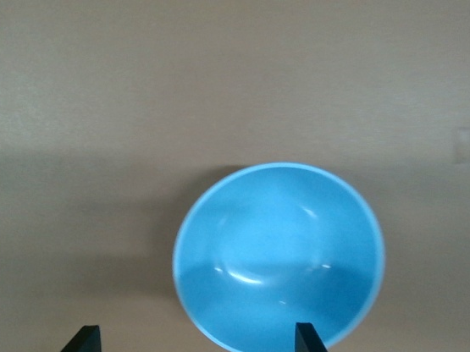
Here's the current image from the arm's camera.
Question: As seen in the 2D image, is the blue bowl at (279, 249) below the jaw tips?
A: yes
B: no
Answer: B

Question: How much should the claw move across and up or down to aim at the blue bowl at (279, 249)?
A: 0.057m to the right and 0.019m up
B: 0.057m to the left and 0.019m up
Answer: A

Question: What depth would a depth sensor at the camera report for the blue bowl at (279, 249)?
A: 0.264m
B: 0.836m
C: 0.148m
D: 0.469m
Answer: A

